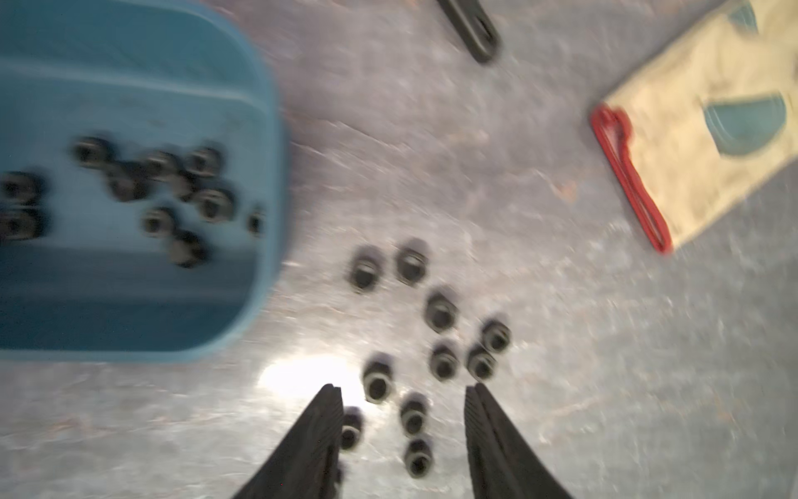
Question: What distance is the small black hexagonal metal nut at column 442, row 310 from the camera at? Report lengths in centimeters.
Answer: 21.5 cm.

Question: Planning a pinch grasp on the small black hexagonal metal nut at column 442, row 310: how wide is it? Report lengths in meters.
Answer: 0.026 m.

